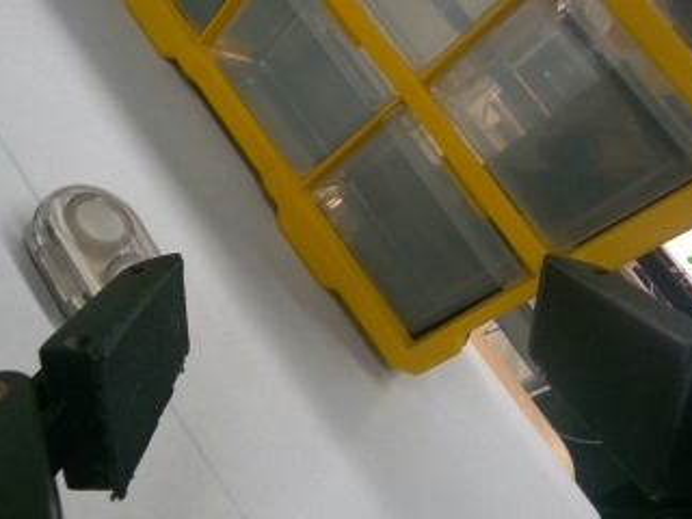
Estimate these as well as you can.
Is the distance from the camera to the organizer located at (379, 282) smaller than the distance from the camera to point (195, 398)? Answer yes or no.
no
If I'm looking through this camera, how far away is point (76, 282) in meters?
0.160 meters
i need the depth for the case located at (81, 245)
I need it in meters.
0.166 meters
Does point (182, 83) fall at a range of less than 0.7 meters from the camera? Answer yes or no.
yes
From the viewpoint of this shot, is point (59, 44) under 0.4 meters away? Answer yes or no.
yes
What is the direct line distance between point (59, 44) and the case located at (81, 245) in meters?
0.147 meters
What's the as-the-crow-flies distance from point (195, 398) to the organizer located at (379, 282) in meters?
0.143 meters
